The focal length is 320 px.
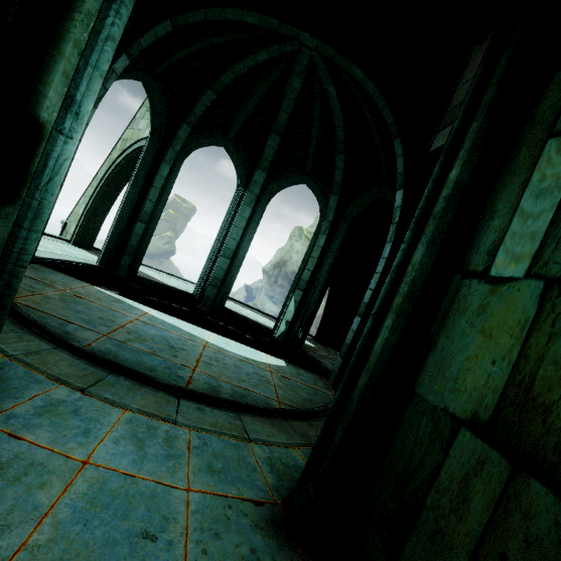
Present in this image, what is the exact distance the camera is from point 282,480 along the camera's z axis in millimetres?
3477

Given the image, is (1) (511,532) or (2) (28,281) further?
(2) (28,281)

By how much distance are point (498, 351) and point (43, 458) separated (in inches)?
134

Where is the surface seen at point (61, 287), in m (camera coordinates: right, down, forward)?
(-4.79, 0.16, 6.94)

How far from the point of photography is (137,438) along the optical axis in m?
3.14

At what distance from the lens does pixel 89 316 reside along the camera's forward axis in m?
5.94

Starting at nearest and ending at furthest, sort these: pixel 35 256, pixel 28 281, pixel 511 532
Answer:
1. pixel 511 532
2. pixel 28 281
3. pixel 35 256

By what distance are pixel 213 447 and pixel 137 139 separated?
10.9 metres

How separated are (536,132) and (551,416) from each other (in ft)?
7.20

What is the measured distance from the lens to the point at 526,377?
6.10 feet

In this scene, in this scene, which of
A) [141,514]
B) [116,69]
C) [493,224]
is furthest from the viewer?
[116,69]

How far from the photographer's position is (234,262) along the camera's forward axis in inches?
485

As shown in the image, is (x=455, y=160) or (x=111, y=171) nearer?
(x=455, y=160)

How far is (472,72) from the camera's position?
23.6 feet

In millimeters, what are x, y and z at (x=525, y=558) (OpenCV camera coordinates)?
(1130, 1289, 1503)

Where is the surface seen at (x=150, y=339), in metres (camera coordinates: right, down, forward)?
(-2.51, 1.15, 6.12)

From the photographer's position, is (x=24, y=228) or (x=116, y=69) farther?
(x=116, y=69)

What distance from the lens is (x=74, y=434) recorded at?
2.83 metres

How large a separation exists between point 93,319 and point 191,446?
3701 mm

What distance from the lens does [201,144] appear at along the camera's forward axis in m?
11.5

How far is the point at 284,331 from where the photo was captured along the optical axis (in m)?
11.3

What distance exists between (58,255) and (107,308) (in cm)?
426

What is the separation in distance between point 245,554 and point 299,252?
5632cm
